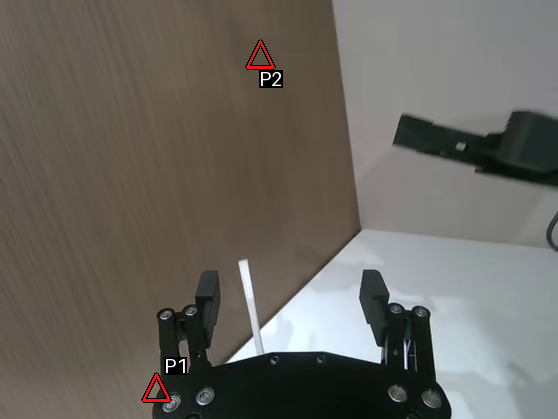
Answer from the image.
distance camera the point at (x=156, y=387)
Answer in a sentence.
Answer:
The point at (x=156, y=387) sits 40.1 cm from the camera.
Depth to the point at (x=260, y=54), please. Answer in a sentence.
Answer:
The camera sees the point at (x=260, y=54) at a depth of 49.7 cm.
